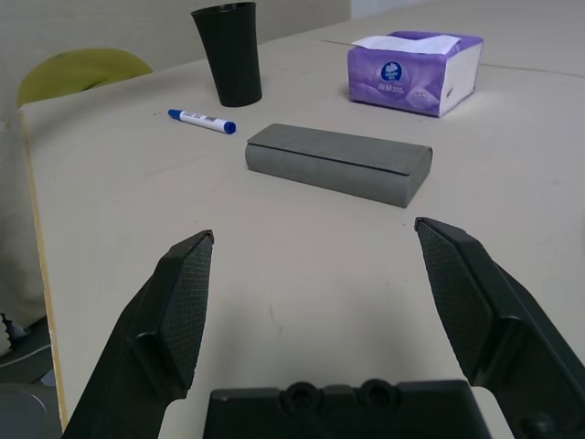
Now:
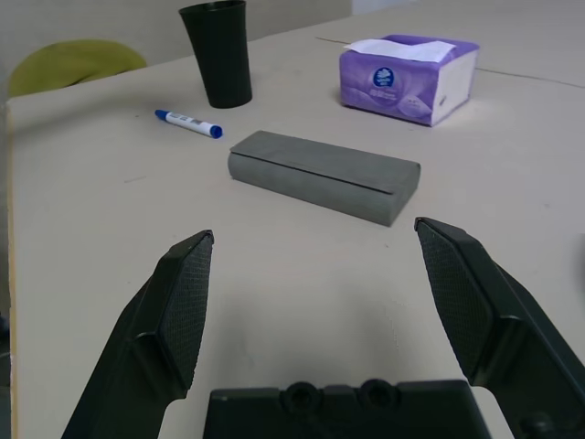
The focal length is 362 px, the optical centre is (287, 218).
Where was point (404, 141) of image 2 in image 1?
[413, 131]
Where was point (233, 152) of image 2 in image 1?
[250, 143]
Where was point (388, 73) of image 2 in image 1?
[395, 67]
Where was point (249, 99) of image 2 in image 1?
[259, 98]
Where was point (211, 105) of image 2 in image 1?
[222, 104]
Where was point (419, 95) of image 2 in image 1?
[426, 87]
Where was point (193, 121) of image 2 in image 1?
[207, 118]
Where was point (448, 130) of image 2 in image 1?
[455, 120]
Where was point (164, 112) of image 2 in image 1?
[177, 112]
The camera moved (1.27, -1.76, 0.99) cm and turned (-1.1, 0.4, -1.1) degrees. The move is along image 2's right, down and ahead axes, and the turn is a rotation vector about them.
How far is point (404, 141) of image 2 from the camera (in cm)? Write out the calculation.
Same point in image 1: (413, 131)
Lens distortion: small
Corrected for the turn = (413, 131) rotated by (1.1, -0.4, 1.1) degrees = (412, 126)
Shift in y = 126 − 141 = -15 px
Pixels from centre = 126 − 218 = -92 px
Depth = (focal length × move down − pixels from centre × move ahead) ÷ shift = (362 × (-1.76) − (-92) × 0.99) ÷ (-15) = (-637.12 − (-91.08)) ÷ (-15) = -546.04 ÷ (-15) = 36.4 cm
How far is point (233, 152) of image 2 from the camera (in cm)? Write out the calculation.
Same point in image 1: (250, 143)
Lens distortion: small
Corrected for the turn = (250, 143) rotated by (1.1, -0.4, 1.1) degrees = (249, 135)
Shift in y = 135 − 152 = -17 px
Pixels from centre = 135 − 218 = -83 px
Depth = (focal length × move down − pixels from centre × move ahead) ÷ shift = (362 × (-1.76) − (-83) × 0.99) ÷ (-17) = (-637.12 − (-82.17)) ÷ (-17) = -554.95 ÷ (-17) = 32.6 cm
